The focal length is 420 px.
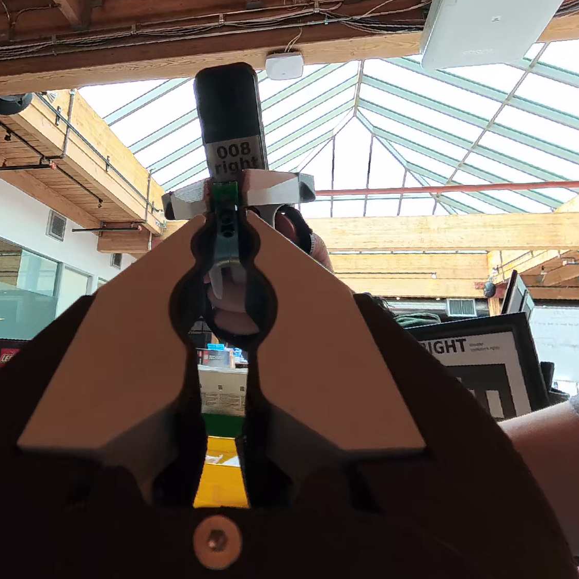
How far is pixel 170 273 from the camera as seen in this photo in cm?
9.9

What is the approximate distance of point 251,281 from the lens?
10.3 cm

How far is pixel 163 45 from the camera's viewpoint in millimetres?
2584

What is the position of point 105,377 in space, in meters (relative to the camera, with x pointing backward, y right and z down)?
(-0.073, -0.034, 0.016)

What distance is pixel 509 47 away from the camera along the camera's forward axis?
227.3 centimetres

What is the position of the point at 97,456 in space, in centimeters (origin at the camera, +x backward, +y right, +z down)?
(-6.2, -3.0, 2.5)

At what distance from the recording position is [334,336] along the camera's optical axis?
87mm

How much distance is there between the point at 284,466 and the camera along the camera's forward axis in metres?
0.077

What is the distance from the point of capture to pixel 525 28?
2135 millimetres

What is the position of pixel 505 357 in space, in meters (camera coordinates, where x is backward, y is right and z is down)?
(-0.673, 0.305, 0.093)

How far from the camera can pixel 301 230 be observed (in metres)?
0.232

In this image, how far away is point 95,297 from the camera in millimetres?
90
